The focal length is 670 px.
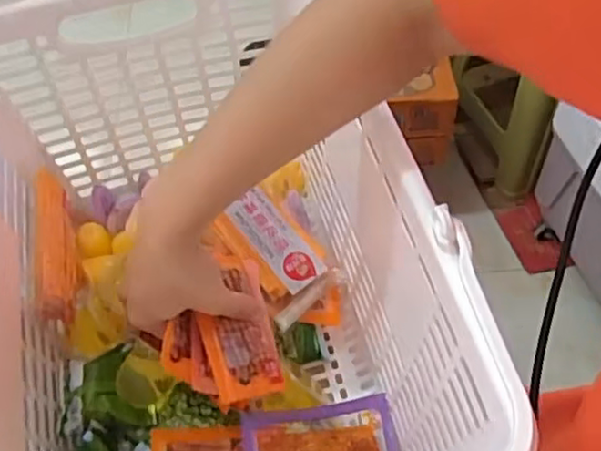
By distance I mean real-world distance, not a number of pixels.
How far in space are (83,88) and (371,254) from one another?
0.282 meters

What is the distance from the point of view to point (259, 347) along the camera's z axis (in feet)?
1.633

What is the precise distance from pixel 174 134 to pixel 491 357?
1.292 ft

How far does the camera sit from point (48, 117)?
1.898 feet

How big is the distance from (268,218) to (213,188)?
17.6cm

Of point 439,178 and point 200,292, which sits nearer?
point 200,292

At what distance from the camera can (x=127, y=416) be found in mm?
506

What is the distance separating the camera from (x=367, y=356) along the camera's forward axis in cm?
55.3

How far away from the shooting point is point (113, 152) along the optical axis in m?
0.616

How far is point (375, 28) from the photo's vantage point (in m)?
0.330

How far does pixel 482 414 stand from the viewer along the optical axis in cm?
35.2

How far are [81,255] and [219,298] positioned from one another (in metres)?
0.196

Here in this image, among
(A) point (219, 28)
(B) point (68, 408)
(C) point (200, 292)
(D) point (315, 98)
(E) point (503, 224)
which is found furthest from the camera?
(E) point (503, 224)

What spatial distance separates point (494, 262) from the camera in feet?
4.585

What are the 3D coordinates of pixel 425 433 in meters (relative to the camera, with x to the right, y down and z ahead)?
(0.083, 0.137, 0.440)

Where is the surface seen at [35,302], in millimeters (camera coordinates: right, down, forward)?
(-207, 60, 530)

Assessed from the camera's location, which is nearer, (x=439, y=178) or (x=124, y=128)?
(x=124, y=128)

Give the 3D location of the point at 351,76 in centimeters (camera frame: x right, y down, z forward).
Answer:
(2.7, -7.7, 34.5)

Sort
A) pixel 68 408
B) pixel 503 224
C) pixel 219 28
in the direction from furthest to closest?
pixel 503 224 > pixel 219 28 > pixel 68 408

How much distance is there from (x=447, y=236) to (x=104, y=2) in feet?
1.101

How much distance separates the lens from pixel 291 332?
1.815ft

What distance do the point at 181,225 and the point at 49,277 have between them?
0.587 feet

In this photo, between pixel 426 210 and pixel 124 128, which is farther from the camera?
pixel 124 128
